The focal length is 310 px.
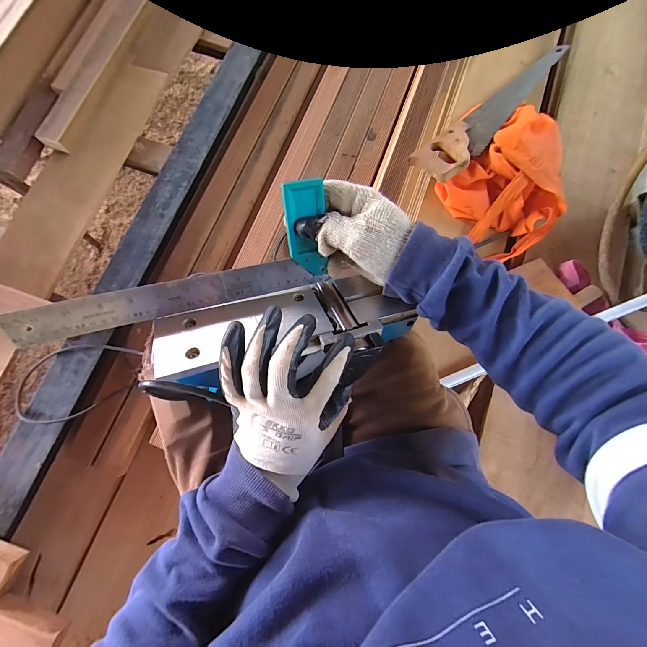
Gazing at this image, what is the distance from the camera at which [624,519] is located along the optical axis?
0.201 meters

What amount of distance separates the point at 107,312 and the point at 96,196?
74.9 cm

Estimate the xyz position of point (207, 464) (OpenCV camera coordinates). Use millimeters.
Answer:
(-128, 153, 344)

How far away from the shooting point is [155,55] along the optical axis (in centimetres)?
92.1

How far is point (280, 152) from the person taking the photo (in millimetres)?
966

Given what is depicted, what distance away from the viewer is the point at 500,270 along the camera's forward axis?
0.919 feet

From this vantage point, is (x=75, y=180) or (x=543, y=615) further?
(x=75, y=180)

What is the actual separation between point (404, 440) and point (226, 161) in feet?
3.179

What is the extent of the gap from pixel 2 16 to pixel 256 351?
50.29 inches

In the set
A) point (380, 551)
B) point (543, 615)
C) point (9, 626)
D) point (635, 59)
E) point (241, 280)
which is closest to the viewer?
point (543, 615)

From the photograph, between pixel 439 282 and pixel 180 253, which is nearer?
pixel 439 282

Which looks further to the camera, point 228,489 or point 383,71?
point 383,71

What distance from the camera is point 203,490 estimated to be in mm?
287

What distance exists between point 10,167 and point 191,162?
457mm

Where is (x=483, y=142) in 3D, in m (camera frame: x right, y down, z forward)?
(0.316, -0.359, 0.590)

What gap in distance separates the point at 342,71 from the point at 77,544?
159.1 cm

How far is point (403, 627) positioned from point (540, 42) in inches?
44.46

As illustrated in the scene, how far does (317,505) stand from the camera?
0.278 m

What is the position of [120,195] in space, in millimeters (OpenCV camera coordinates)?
(-1238, -784, 1840)

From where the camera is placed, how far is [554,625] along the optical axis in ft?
0.552

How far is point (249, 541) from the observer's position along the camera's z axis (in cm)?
25.3

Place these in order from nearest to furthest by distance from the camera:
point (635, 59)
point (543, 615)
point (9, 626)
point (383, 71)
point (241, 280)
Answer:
point (543, 615), point (241, 280), point (9, 626), point (635, 59), point (383, 71)

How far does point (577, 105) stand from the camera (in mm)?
682
